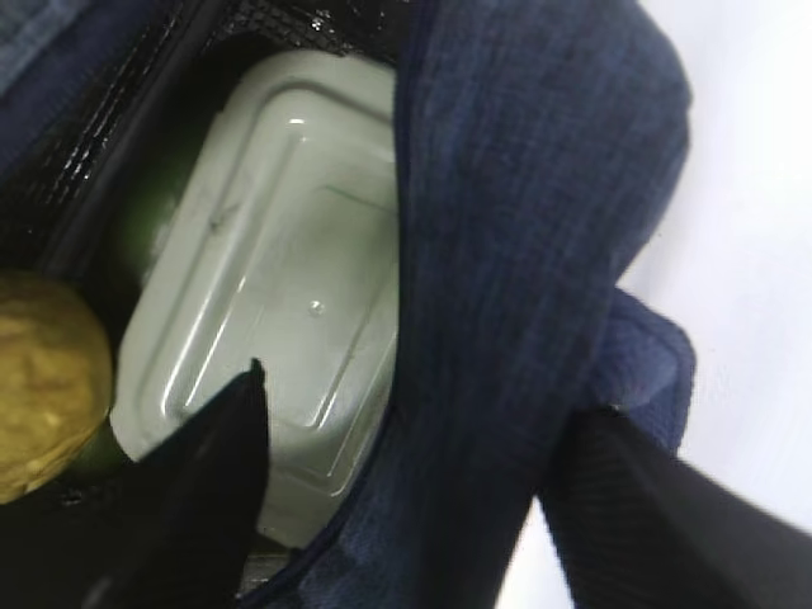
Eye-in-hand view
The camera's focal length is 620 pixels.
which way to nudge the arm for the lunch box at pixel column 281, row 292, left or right left
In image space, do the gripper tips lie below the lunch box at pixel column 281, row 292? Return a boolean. true
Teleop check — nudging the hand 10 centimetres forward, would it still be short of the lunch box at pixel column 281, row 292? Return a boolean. false
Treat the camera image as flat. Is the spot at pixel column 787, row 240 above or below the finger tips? above
